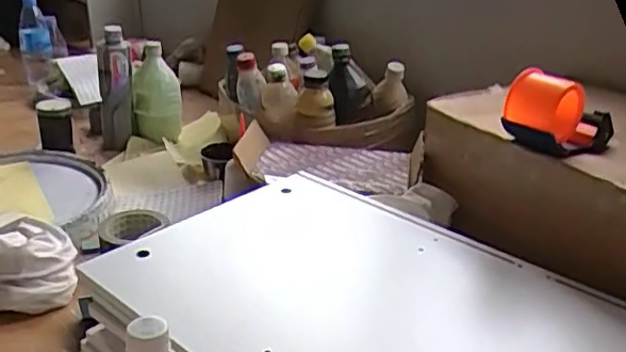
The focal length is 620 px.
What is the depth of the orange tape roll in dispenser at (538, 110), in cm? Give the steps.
Edges: (508, 91), (581, 117)
Actual span ≈ 8.8 cm
Span in pixels = sqrt((581 - 508)^2 + (117 - 91)^2) = 77 px
Depth = focal length * actual span / span in pixels = 620 * 8.8 / 77 = 70.9 cm
